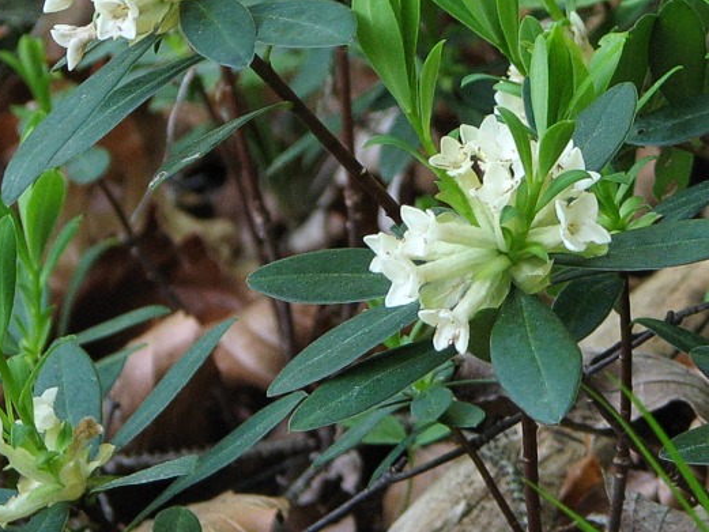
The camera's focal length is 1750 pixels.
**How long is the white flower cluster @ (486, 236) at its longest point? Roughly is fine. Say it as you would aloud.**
Four centimetres.

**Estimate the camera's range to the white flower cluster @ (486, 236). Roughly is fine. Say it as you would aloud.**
Thirty-two centimetres.

